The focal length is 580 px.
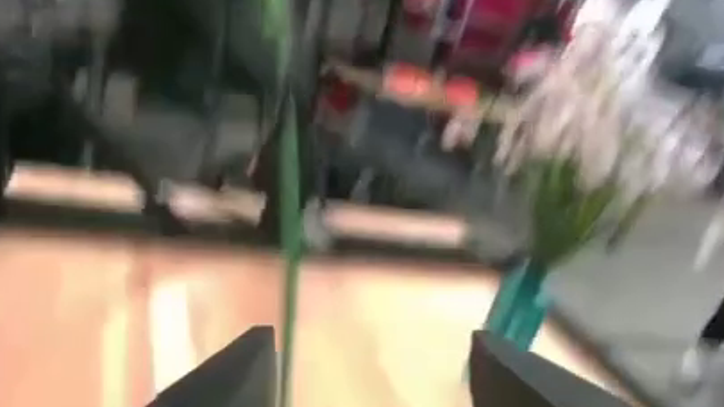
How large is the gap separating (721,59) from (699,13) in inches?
14.69

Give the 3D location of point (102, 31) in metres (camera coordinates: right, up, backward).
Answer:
(-0.097, 0.064, -0.214)

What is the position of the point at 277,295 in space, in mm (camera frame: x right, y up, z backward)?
(-103, -111, -686)

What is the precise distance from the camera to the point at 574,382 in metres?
0.081

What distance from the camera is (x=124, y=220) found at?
28.37 inches

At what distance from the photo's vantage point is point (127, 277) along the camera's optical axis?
2.065 feet

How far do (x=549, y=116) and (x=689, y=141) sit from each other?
114 mm

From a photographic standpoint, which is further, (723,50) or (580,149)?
(723,50)

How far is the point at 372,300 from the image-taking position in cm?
74.2

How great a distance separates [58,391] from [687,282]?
4.181 m

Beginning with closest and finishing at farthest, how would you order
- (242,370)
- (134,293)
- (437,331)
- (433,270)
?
1. (242,370)
2. (134,293)
3. (437,331)
4. (433,270)

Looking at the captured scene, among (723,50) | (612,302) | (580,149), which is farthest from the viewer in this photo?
(723,50)

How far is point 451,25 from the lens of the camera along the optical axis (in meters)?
4.685

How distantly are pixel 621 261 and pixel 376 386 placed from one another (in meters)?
3.781

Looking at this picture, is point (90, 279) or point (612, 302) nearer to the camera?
point (90, 279)

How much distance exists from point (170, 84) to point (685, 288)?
416.0 centimetres

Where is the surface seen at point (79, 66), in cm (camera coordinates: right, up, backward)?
(-11.0, 5.3, -22.1)

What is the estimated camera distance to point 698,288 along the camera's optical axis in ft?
12.514

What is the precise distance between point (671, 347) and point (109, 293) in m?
3.000

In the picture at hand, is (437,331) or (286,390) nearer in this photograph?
(286,390)

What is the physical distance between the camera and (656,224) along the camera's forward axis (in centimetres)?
505.9

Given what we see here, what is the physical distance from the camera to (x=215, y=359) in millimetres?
84

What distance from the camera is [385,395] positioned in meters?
0.564
